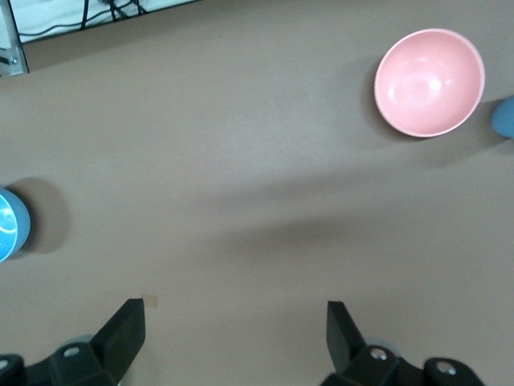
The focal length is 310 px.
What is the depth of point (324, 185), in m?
0.481
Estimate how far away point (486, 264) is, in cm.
47.1
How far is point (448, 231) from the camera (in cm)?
47.0
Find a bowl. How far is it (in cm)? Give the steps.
Location: (430, 74)
Edge pixels: (393, 46), (466, 119)
Size in the image = sqrt((466 - 393)**2 + (119 - 46)**2) = 103 px
Physical size ~ 13.5 cm
Distance = focal length * physical size / size in the image = 310 * 13.5 / 103 = 40.6 cm
